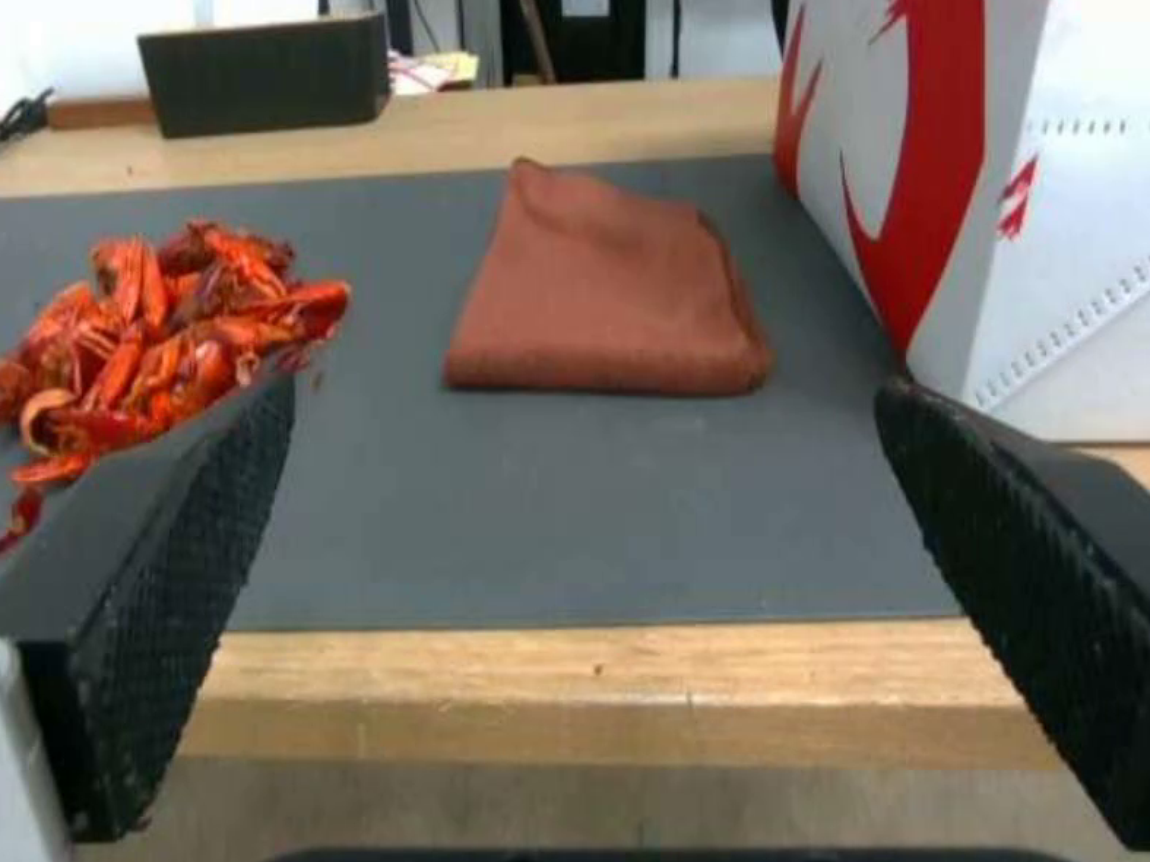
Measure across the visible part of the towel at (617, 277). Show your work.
True span ~ 13.8 cm
Edges: (478, 272), (740, 282)
Span in pixels = sqrt((740 - 478)**2 + (282 - 272)**2) = 262 px
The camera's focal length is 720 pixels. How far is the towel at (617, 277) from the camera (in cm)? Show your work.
Depth = focal length * true span / span in pixels = 720 * 13.8 / 262 = 37.9 cm
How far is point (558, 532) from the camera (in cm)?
26.7
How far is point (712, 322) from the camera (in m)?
0.34
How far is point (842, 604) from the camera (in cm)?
23.3
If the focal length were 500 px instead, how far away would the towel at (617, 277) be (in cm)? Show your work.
Depth = focal length * true span / span in pixels = 500 * 13.8 / 262 = 26.3 cm
